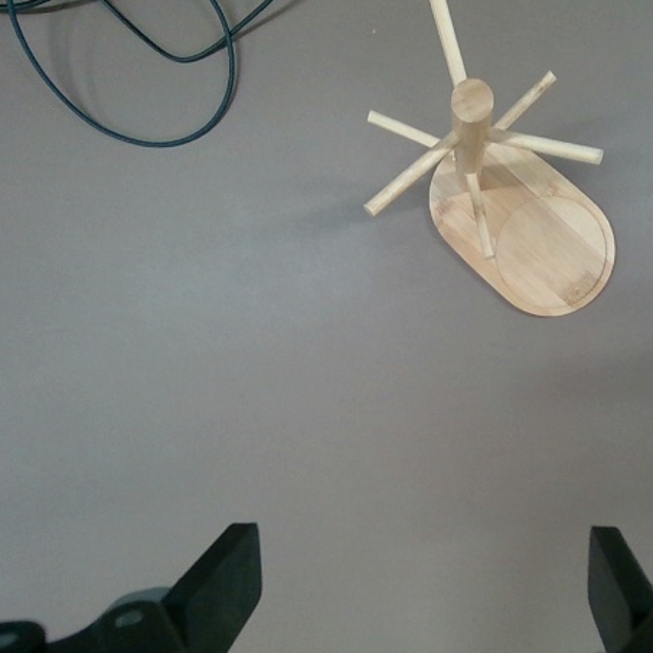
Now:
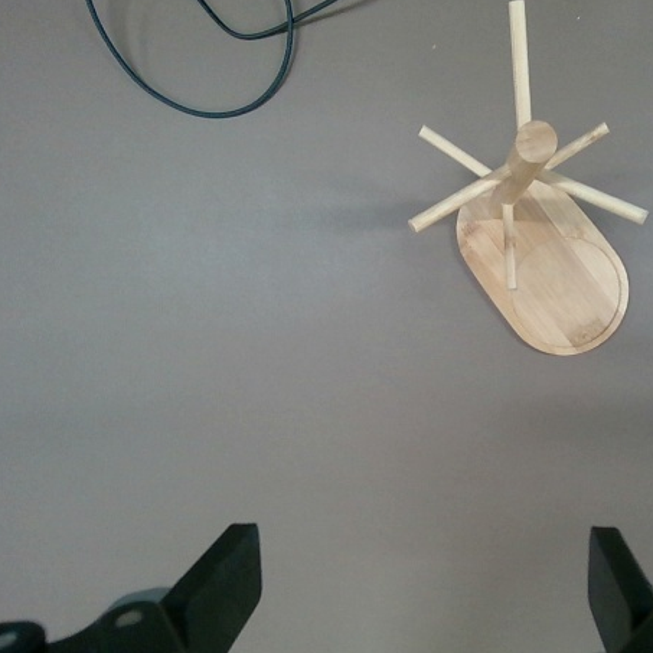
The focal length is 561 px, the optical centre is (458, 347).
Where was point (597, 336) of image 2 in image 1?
[590, 290]
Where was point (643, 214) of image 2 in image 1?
[599, 153]
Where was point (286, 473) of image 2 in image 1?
[309, 480]
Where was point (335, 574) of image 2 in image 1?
[376, 570]
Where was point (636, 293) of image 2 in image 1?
[622, 239]
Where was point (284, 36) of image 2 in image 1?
[225, 51]
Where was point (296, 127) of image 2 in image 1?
[254, 139]
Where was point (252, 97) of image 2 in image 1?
[206, 117]
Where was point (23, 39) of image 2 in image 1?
out of view
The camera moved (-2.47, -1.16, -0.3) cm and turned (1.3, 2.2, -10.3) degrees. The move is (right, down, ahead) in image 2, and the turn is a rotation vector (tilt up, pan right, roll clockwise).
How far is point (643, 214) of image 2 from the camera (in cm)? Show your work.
Match in image 1: (599, 153)
Lens distortion: small
Without the rotation = (599, 153) rotated by (-1.3, -2.2, 10.3) degrees = (606, 195)
Parallax in x = 606 - 643 = -37 px
Pixels from centre = 606 - 458 = 148 px
Depth = (focal length * move right - pixels from centre * move ahead) / parallax = (561 * (-2.47) - 148 * (-0.3)) / (-37) = (-1385.67 - (-44.4)) / (-37) = -1341.27 / (-37) = 36.3 cm
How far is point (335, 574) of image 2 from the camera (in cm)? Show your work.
Match in image 1: (376, 570)
Lens distortion: small
Without the rotation = (376, 570) rotated by (-1.3, -2.2, 10.3) degrees = (313, 566)
Parallax in x = 313 - 335 = -22 px
Pixels from centre = 313 - 458 = -145 px
Depth = (focal length * move right - pixels from centre * move ahead) / parallax = (561 * (-2.47) - (-145) * (-0.3)) / (-22) = (-1385.67 - 43.5) / (-22) = -1429.17 / (-22) = 65.0 cm
